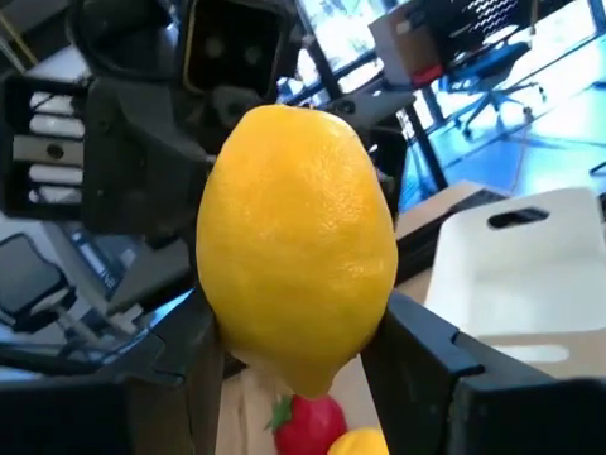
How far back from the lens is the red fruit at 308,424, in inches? 13.4 inches
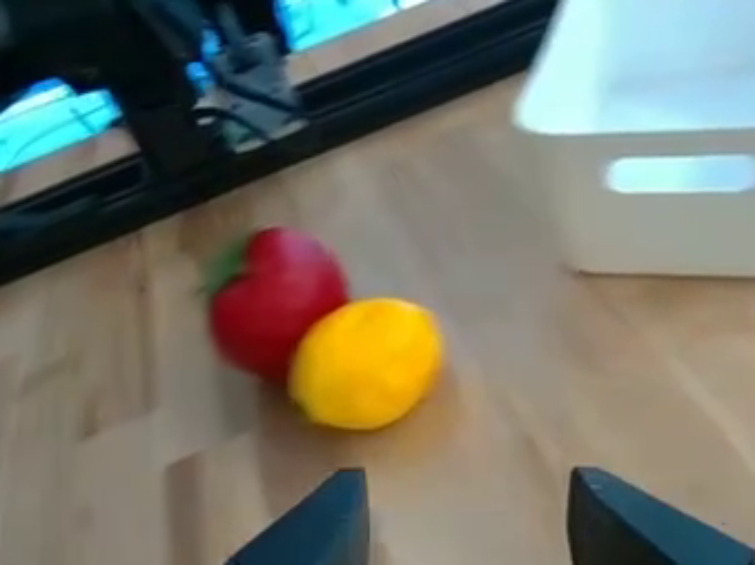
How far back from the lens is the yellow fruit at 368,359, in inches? 11.4 inches
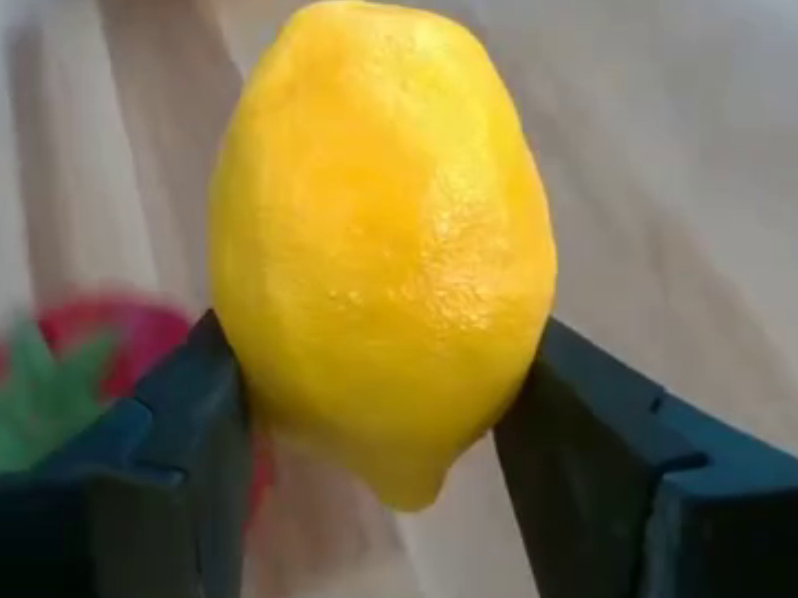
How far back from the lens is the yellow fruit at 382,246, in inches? 3.1 inches
